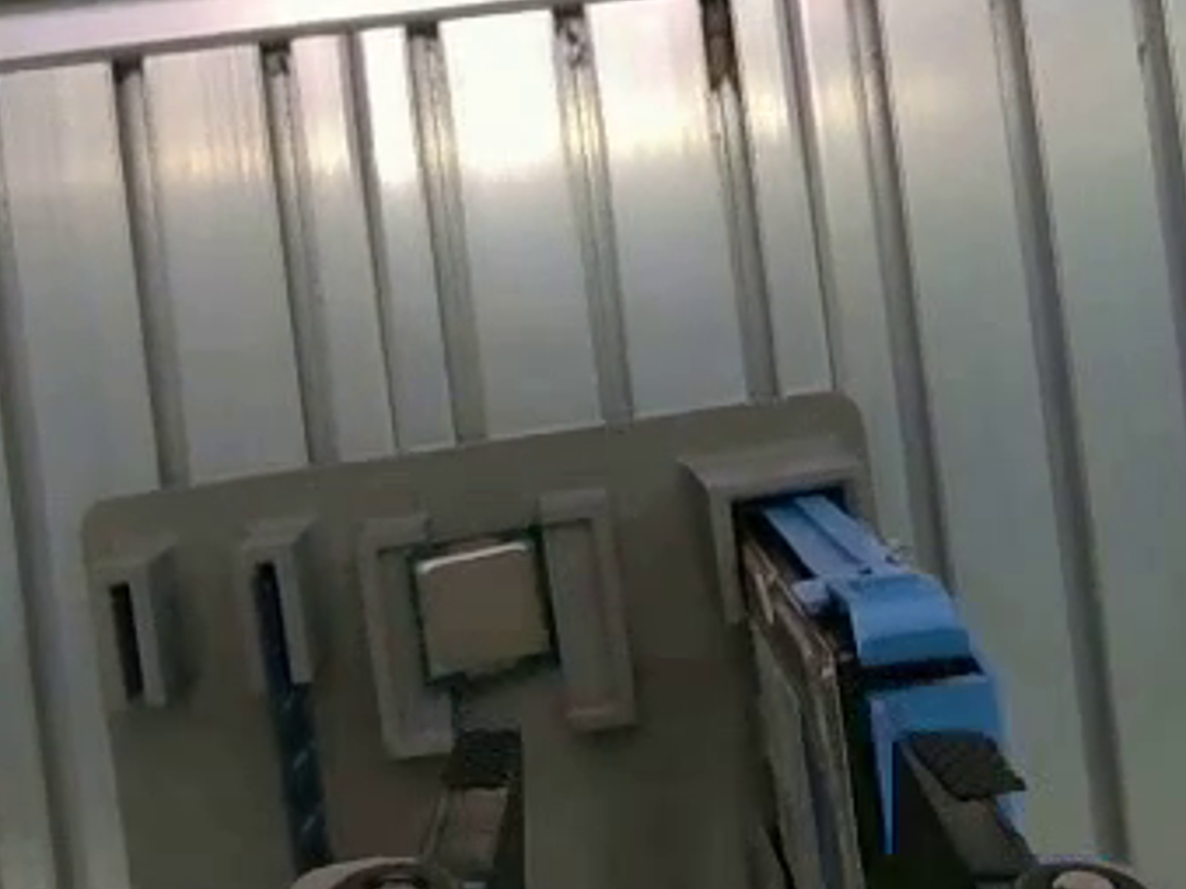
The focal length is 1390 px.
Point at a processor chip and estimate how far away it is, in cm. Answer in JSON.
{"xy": [484, 614], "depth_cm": 35.5}
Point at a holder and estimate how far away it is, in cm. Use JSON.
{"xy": [215, 554], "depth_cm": 36.0}
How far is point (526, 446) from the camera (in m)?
0.366
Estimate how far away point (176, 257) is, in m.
0.373
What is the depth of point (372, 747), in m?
0.361
